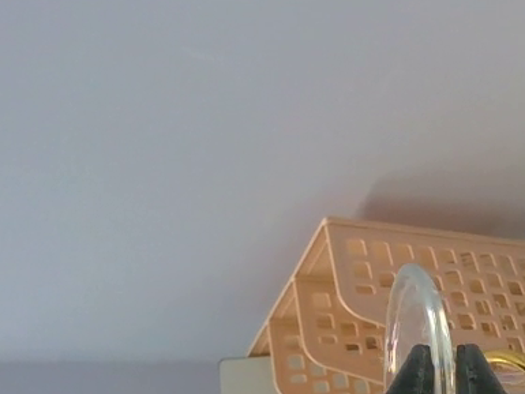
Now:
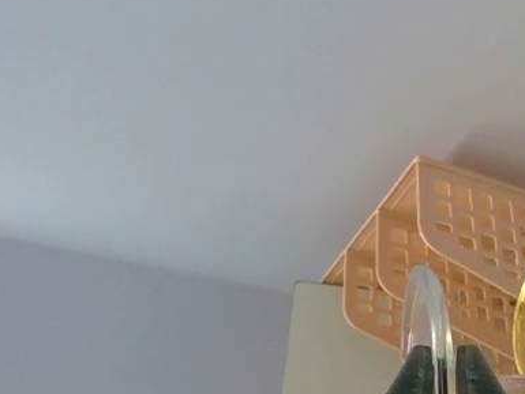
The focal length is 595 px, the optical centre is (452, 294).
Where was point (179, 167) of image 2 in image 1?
[65, 263]
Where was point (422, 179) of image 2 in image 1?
[333, 241]
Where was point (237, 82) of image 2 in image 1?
[110, 171]
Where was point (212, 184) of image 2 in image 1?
[107, 274]
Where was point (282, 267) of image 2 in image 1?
[205, 339]
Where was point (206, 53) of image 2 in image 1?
[67, 147]
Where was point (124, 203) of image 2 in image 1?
[11, 308]
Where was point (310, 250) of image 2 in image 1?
[230, 318]
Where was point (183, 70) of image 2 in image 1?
[44, 167]
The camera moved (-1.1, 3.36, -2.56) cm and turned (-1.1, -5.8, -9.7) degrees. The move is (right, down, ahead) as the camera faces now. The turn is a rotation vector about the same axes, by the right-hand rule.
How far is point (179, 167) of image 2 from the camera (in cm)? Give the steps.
Match in image 1: (65, 263)
Lens distortion: too large to triangulate
Depth by eye ≈ 56.8 cm
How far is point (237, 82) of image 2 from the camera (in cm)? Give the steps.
Match in image 1: (110, 171)
Lens distortion: small
Without the rotation = (110, 171) rotated by (1.1, 5.8, 9.7) degrees = (209, 117)
Disparity in y = 117 - 82 = 35 px
Pixels from centre = 117 - 294 = -177 px
Depth = (focal length × move down - pixels from centre × move ahead) / disparity = (595 × 3.36 - (-177) × (-2.56)) / 35 = (1999.2 - 453.12) / 35 = 1546.08 / 35 = 44.2 cm
